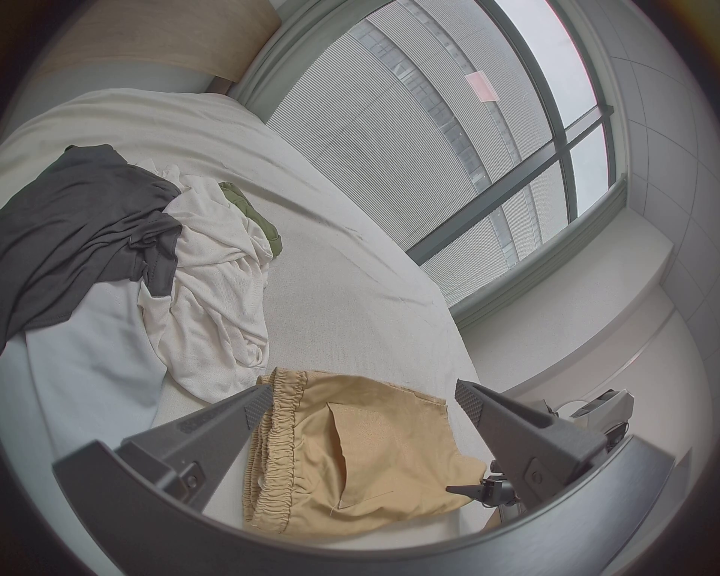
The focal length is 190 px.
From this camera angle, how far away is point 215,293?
0.550 ft

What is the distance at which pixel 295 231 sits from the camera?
1.366ft

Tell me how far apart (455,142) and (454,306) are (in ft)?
4.53

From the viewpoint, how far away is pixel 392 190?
1.17 m

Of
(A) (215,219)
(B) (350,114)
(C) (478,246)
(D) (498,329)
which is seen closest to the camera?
(A) (215,219)

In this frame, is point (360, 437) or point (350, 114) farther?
point (350, 114)

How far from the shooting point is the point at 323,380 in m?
0.19

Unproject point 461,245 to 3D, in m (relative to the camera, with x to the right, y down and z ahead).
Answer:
(0.789, -0.336, 1.381)

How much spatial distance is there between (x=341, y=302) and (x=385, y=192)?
1029 mm

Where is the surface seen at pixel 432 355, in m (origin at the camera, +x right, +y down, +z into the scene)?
(0.250, 0.226, 0.616)

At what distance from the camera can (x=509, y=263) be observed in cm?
152.8

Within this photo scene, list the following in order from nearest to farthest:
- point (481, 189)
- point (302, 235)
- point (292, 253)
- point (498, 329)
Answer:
point (292, 253), point (302, 235), point (481, 189), point (498, 329)

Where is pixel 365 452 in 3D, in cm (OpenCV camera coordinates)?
(0.7, 19.4, 18.8)

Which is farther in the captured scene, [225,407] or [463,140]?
[463,140]

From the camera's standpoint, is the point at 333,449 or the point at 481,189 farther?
the point at 481,189

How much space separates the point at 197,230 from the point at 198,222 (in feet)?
0.03

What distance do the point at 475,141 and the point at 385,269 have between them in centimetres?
113.3

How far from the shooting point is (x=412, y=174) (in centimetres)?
111.2

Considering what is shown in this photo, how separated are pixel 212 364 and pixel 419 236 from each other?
149.7 centimetres

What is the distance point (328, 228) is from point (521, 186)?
144.0 cm

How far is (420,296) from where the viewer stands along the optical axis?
91.5 centimetres

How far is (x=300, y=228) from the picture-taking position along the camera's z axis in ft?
1.44

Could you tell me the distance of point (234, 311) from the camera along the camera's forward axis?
180mm
